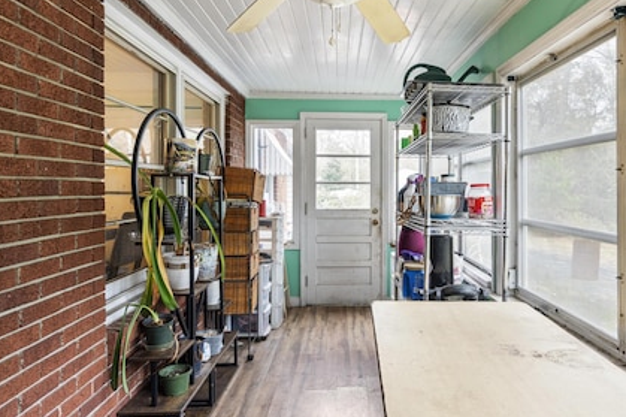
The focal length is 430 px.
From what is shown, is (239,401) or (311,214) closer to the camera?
(239,401)

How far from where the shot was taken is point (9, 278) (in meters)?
1.44

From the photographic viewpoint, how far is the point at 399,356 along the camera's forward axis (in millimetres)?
1231

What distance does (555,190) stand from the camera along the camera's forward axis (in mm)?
2015

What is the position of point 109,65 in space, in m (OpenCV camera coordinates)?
(-1.00, -0.73, 2.23)

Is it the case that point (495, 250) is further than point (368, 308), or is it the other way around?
point (368, 308)

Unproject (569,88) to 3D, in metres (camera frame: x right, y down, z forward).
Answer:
(1.22, -0.57, 1.85)

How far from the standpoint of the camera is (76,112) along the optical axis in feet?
5.76

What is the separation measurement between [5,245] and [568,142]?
86.7 inches

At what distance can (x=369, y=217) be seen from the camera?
467cm

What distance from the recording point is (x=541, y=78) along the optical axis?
6.95 feet

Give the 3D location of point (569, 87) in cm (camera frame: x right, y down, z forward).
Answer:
(122, -57, 185)

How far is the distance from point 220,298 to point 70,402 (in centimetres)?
124

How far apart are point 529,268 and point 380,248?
2.41 m

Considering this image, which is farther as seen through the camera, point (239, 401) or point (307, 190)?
point (307, 190)

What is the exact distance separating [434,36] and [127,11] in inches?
73.0

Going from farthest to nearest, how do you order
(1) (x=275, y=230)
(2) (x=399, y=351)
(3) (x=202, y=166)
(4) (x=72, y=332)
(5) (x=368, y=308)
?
(5) (x=368, y=308)
(1) (x=275, y=230)
(3) (x=202, y=166)
(4) (x=72, y=332)
(2) (x=399, y=351)

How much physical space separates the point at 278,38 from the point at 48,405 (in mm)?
2340

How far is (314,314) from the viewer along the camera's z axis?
4470mm

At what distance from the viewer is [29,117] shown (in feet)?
4.94

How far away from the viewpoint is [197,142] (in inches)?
90.0

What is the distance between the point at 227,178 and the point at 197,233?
18.1 inches

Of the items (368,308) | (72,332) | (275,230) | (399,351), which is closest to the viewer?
(399,351)
